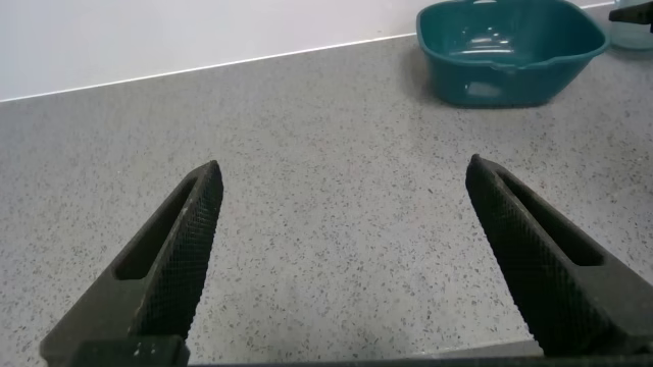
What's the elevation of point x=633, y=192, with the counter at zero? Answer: It's 0 mm up.
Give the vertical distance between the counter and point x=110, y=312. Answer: Its height is 205 mm.
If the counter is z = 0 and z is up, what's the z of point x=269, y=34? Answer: Its height is 44 mm.
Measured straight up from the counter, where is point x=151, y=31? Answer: It's 78 mm up.
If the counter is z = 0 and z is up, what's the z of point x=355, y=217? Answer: It's 0 mm up.
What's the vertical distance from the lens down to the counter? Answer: It's 266 mm up.
